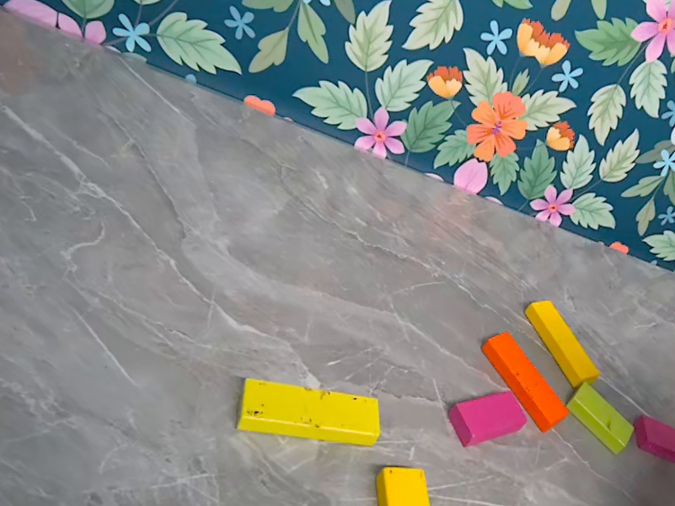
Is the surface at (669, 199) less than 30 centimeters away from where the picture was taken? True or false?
False.
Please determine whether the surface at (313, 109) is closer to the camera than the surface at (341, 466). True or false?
False.
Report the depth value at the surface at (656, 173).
Approx. 65.6 centimeters.
